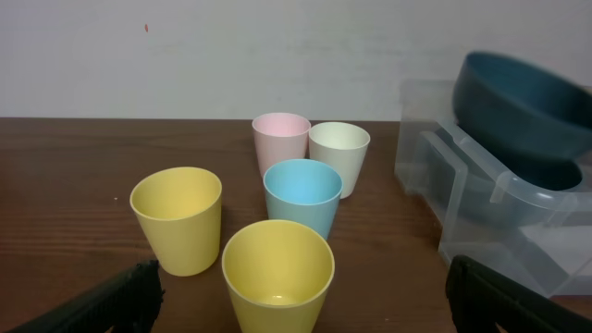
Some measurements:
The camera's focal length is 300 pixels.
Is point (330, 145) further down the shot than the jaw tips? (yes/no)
no

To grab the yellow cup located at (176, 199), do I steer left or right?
left

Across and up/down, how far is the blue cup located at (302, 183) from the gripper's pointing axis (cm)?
right by 0.5 cm; down by 8.5 cm

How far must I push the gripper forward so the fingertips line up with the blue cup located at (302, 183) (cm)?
~21.1 cm

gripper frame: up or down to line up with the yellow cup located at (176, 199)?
down

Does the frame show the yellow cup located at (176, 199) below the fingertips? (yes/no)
no

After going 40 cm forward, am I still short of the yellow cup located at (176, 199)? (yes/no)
no

